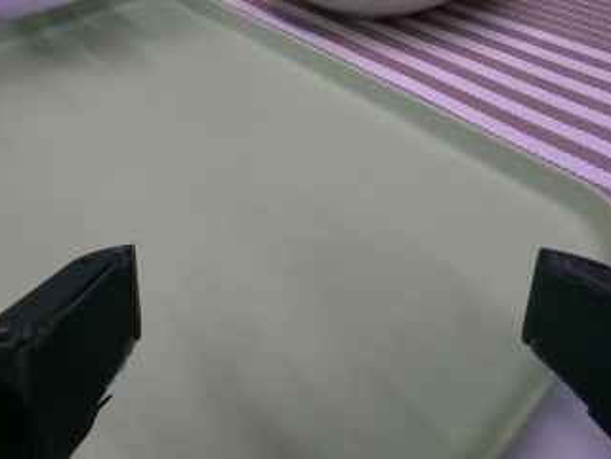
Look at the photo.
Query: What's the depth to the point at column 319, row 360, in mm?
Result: 137 millimeters.
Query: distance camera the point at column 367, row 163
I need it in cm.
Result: About 19.9 centimeters.
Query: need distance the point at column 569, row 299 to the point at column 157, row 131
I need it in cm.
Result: roughly 20.1 centimeters
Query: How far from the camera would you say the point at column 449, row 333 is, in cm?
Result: 14.2 centimeters or so.
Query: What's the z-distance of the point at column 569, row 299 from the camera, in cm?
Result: Roughly 7.8 centimeters.
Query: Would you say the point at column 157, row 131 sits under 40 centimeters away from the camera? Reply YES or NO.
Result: YES
